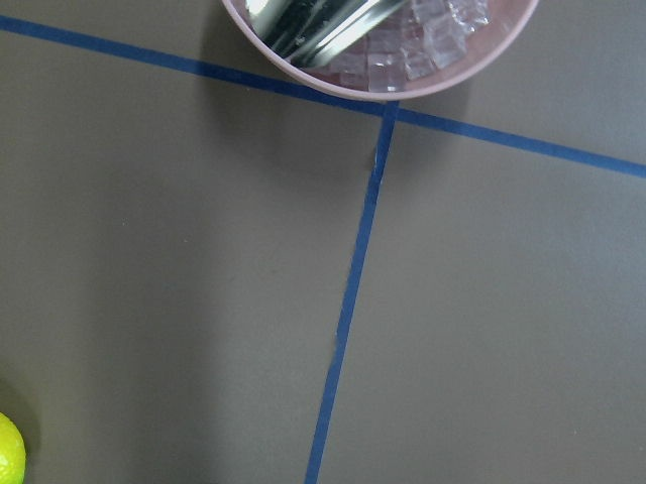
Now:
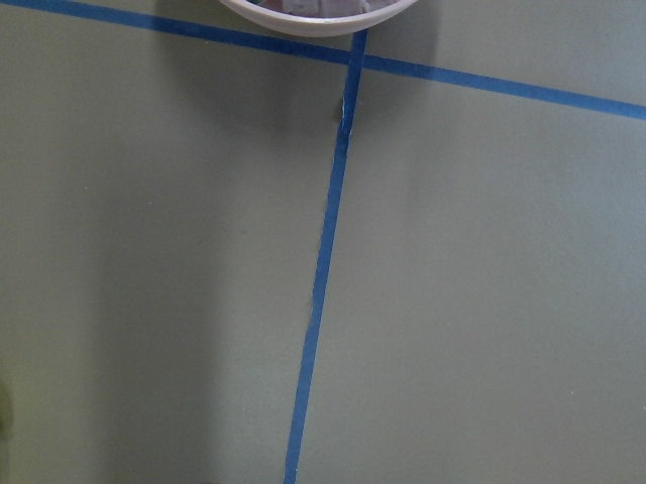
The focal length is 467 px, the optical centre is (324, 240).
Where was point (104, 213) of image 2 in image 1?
[140, 248]
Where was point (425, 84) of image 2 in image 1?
[454, 138]
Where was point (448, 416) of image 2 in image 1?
[459, 454]
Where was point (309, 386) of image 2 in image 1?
[329, 421]
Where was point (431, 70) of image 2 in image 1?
[461, 125]
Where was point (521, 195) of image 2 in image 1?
[538, 247]
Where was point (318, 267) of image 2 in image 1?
[343, 308]
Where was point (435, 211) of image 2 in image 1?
[457, 259]
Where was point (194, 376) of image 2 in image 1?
[219, 408]
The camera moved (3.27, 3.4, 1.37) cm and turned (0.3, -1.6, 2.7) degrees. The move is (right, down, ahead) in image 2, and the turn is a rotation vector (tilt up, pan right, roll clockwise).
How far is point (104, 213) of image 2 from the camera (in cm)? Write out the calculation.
In image 1: (140, 248)
Lens distortion: small
Without the rotation = (140, 248) rotated by (-0.3, 1.6, -2.7) degrees = (156, 259)
Shift in x = 156 - 104 = 52 px
Pixels from centre = 156 - 324 = -168 px
Depth = (focal length * move right - pixels from centre * move ahead) / shift = (467 * 3.27 - (-168) * 1.37) / 52 = (1527.09 - (-230.16)) / 52 = 1757.25 / 52 = 33.8 cm
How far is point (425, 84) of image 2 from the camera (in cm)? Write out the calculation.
In image 1: (454, 138)
Lens distortion: small
Without the rotation = (454, 138) rotated by (-0.3, 1.6, -2.7) degrees = (463, 133)
Shift in y = 133 - 84 = 49 px
Pixels from centre = 133 - 240 = -107 px
Depth = (focal length * move down - pixels from centre * move ahead) / shift = (467 * 3.4 - (-107) * 1.37) / 49 = (1587.8 - (-146.59)) / 49 = 1734.39 / 49 = 35.4 cm
